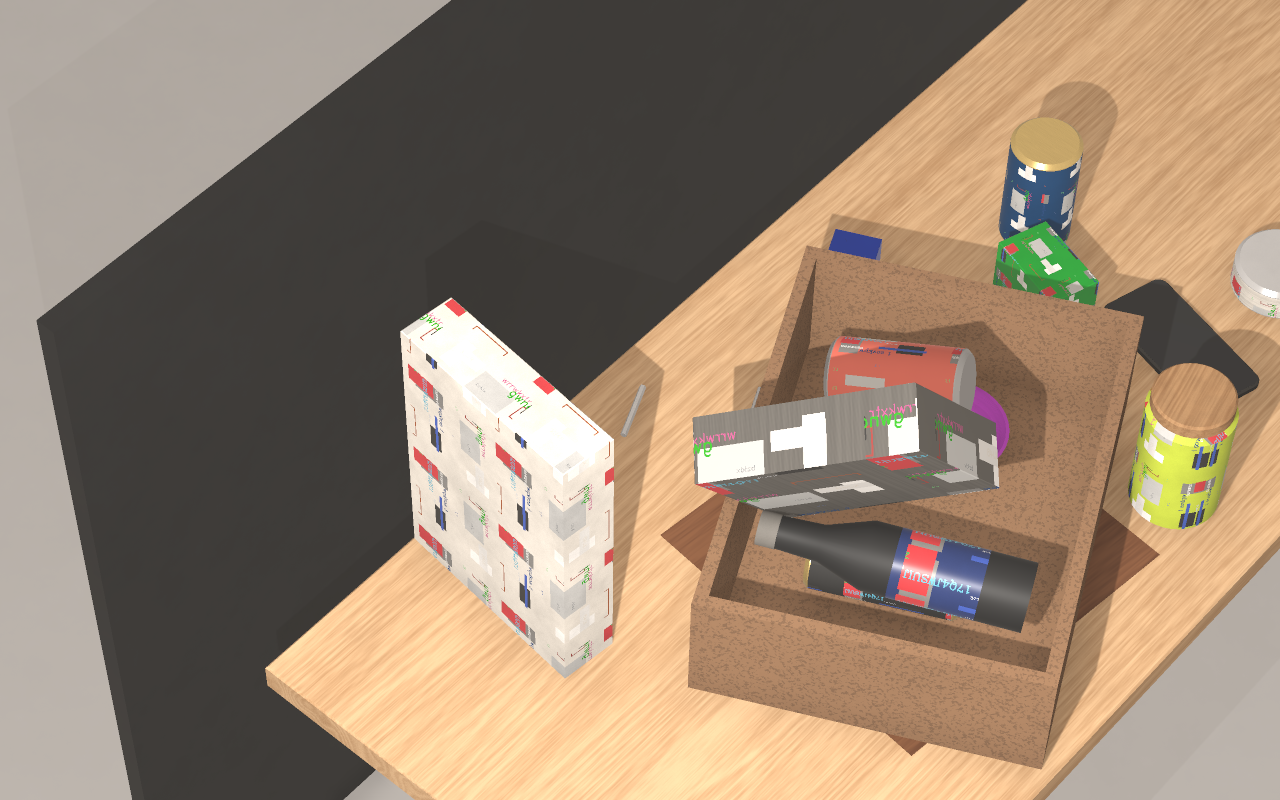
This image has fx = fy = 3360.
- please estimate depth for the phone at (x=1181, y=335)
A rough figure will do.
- 3.0 m
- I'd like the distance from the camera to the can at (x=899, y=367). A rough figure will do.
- 2.9 m
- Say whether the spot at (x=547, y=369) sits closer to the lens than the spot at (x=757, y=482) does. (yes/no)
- no
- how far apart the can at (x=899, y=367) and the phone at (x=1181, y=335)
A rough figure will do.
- 0.3 m
